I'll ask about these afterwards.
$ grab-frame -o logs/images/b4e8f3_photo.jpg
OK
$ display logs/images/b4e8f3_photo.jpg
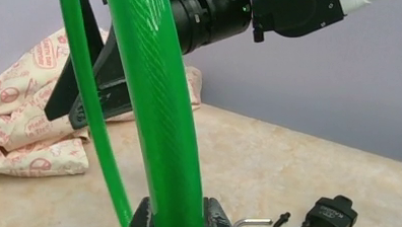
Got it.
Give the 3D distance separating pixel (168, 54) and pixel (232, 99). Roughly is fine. 0.93 meters
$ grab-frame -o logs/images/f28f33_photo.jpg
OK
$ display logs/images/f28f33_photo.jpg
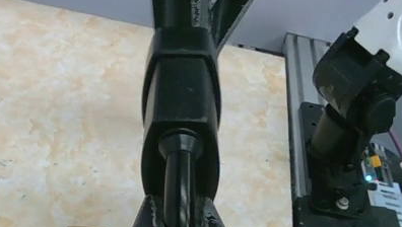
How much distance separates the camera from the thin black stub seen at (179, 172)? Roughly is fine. 0.13 meters
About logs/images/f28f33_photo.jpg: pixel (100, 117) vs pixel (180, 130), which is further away pixel (100, 117)
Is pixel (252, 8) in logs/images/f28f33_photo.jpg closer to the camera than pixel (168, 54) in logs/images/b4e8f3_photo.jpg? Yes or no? no
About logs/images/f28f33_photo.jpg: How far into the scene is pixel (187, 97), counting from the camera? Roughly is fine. 0.14 meters
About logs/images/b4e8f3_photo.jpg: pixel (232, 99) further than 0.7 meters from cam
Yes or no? yes
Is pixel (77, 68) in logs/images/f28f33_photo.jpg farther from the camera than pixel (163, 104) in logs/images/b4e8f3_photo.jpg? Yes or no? yes
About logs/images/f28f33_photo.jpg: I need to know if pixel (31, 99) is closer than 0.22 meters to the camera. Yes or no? no
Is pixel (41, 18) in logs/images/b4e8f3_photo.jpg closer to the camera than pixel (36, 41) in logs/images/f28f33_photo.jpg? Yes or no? no
